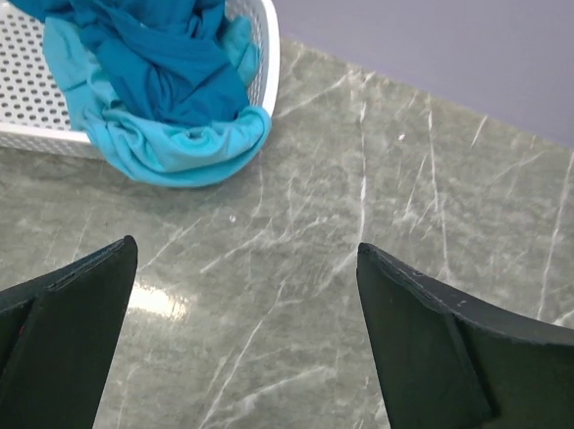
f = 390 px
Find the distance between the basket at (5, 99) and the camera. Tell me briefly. Approximately 40.1 cm.
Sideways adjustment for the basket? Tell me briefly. Should be 26.7 cm to the left.
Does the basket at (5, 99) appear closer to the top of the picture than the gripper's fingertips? Yes.
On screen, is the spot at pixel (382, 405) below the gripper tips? Yes.
